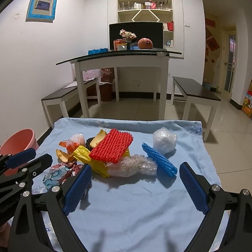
Order point (129, 93) and the bubble wrap at (135, 166) by distance to the camera: which is closest?
Answer:
The bubble wrap at (135, 166)
What's the distance between the bubble wrap at (135, 166) and point (204, 120)?
Answer:
Approx. 152.2 cm
what is distance between point (179, 99) and point (129, 93)
Answer:
Approx. 85.3 cm
Camera-to-point (110, 221) range?
Answer:
Approx. 15.2 cm
What's the distance from my viewpoint to point (204, 120)?
Answer:
Approx. 134.0 cm
Q: distance between point (207, 135) and point (110, 221)?
Answer:
Approx. 114.3 cm
